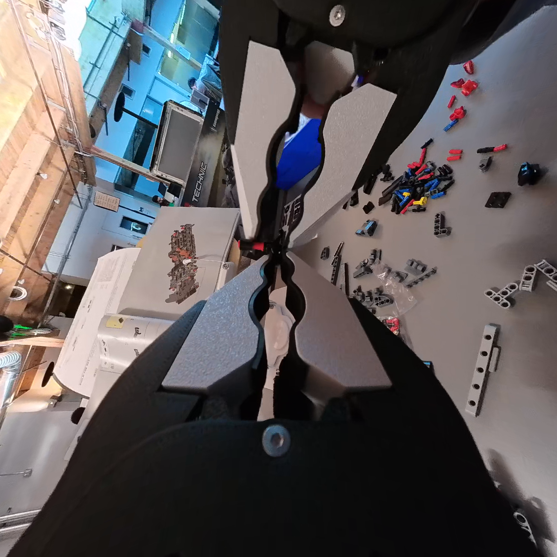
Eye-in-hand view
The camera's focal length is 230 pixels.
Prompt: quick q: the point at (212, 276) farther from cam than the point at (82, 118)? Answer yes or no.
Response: No.

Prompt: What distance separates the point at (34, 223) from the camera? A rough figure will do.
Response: 490 centimeters.

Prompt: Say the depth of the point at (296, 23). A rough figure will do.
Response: 9 centimeters.

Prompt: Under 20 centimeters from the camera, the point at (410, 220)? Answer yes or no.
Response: No.

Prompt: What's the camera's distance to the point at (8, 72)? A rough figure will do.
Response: 357 centimeters.

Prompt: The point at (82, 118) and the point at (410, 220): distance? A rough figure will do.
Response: 712 centimeters.

